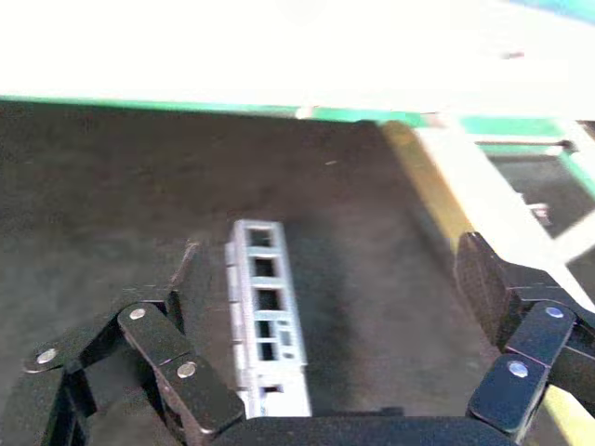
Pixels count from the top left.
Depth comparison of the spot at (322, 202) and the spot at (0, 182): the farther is the spot at (322, 202).
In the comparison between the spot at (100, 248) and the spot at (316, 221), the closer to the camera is the spot at (100, 248).
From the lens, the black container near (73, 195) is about 0.262 meters away.
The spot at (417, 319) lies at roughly 0.276 meters from the camera.
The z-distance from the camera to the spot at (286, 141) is 0.349 meters.
